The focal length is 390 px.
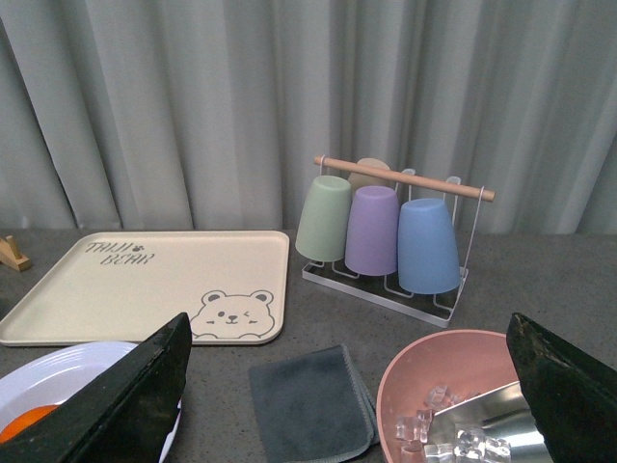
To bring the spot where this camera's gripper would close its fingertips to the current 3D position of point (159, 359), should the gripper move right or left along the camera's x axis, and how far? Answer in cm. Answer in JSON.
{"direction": "left", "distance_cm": 4.0}

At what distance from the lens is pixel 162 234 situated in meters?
0.728

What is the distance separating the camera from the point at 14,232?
2.449 feet

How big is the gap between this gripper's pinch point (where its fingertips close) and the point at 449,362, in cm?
33.2

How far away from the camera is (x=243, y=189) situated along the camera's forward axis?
0.704m

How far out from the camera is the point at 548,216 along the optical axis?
0.756 metres

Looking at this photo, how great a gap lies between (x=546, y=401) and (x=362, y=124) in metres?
0.657

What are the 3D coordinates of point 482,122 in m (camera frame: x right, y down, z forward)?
(0.313, -0.206, 0.687)

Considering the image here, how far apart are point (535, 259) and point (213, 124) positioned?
0.602 metres

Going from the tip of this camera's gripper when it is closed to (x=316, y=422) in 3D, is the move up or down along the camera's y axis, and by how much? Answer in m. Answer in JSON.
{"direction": "down", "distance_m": 0.170}

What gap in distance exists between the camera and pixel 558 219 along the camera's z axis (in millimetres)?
743

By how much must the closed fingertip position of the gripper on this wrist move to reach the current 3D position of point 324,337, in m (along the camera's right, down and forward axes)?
(0.013, 0.112, 0.411)

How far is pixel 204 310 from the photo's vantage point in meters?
0.555

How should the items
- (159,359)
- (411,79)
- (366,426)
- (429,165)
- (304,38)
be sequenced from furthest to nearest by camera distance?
(429,165), (411,79), (304,38), (366,426), (159,359)

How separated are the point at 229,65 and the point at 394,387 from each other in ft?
1.666

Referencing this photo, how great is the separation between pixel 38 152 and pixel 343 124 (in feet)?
1.791

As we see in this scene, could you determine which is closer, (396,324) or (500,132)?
(396,324)

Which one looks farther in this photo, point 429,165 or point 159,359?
point 429,165

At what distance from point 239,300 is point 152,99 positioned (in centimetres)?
35.6

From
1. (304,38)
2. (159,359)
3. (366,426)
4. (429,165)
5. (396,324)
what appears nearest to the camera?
(159,359)

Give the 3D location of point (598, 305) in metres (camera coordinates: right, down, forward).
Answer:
(0.427, 0.102, 0.561)

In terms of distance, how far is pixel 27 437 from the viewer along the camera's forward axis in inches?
2.41

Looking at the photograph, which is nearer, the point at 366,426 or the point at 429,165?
the point at 366,426

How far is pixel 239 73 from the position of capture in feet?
1.972

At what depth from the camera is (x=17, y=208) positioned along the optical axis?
2.434 feet

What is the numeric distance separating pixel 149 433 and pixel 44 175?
780mm

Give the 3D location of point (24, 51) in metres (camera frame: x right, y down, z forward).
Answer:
(-0.429, -0.279, 0.574)
